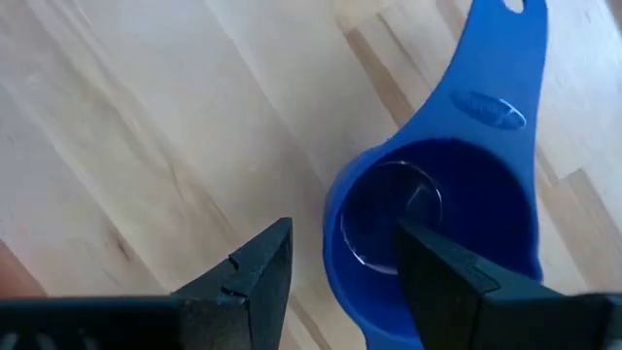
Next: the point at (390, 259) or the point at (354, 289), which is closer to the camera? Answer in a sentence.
Of the point at (390, 259) and the point at (354, 289), the one in front from the camera's view is the point at (354, 289).

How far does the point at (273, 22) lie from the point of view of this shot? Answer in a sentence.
From the viewpoint of this photo, the point at (273, 22) is 0.139 m away.

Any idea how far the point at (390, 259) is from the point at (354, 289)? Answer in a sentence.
The distance from the point at (390, 259) to the point at (354, 289) is 0.038 m.

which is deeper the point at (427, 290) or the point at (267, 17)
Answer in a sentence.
Comparing the point at (427, 290) with the point at (267, 17), the object at greater depth is the point at (267, 17).

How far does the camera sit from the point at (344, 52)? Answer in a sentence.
The point at (344, 52) appears at a camera distance of 0.143 m.

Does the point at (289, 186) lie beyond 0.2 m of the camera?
no

